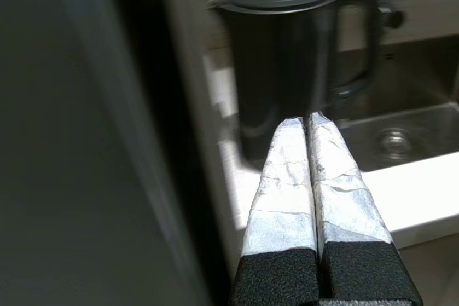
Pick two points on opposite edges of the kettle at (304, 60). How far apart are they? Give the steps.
True size: about 18.7 cm
Endpoints: (234, 76), (378, 44)
Apparent size = sqrt((378 - 234)^2 + (76 - 44)^2) = 148 px
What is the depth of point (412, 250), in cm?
47.6
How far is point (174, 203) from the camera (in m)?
0.232
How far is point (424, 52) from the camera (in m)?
0.869
